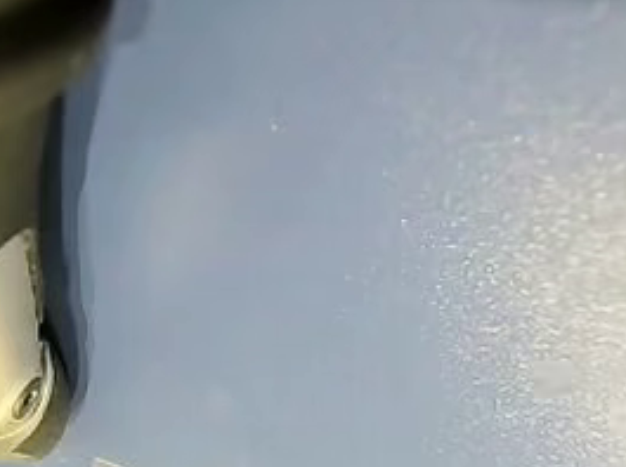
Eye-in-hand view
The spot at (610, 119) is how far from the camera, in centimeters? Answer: 6.8 cm
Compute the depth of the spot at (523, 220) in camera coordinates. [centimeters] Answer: 7.5 cm
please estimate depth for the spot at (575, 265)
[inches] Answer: 2.9 in
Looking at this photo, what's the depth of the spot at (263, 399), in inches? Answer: 4.0 in
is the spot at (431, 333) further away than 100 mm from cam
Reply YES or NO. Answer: NO
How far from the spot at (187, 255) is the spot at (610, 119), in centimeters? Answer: 5.0 cm
